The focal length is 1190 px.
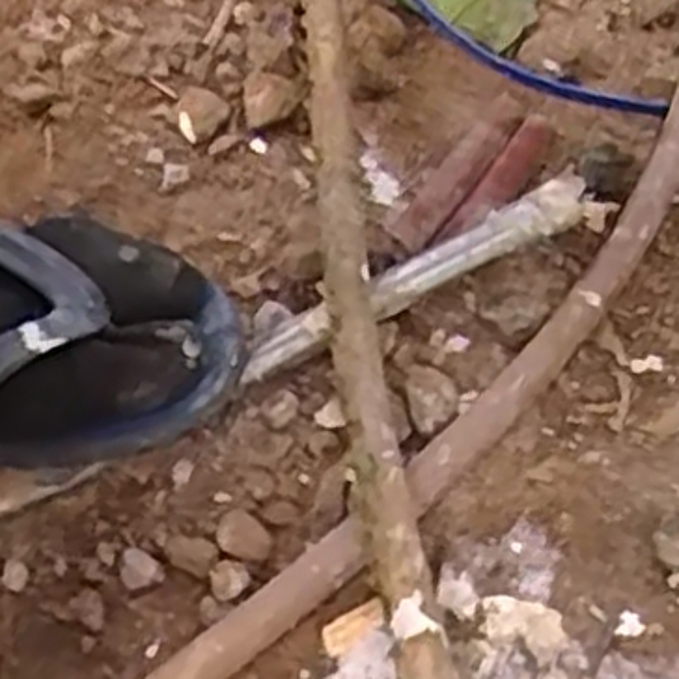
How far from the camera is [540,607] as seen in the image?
449mm

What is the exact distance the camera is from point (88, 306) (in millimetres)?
481

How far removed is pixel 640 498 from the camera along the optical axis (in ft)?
1.549

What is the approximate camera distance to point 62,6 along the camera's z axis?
64.5 cm

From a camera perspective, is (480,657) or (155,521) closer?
(480,657)

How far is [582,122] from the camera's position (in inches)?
22.91

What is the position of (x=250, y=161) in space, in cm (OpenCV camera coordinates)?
(-4.3, -8.8, 59.0)

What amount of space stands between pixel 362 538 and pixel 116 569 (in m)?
0.099

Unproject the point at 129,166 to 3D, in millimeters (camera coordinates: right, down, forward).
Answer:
(-102, -85, 592)

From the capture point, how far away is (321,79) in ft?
1.827

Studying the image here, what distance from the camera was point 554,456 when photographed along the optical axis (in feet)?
1.588

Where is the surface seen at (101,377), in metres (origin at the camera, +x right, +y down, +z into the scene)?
(-0.091, 0.015, 0.468)

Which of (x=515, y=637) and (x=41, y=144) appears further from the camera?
(x=41, y=144)

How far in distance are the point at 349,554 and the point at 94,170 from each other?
0.814ft

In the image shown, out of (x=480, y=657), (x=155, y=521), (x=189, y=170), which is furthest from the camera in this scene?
(x=189, y=170)

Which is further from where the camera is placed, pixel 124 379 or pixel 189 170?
pixel 189 170

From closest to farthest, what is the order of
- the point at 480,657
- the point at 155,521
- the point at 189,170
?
the point at 480,657 < the point at 155,521 < the point at 189,170

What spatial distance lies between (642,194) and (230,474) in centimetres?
22.3

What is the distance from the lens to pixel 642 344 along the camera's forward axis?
51.8cm

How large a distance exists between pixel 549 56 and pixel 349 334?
0.216 metres

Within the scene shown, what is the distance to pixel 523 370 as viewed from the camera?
0.497 meters

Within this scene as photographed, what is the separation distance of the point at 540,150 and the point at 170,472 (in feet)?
0.749

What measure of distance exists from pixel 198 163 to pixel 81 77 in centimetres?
8.3
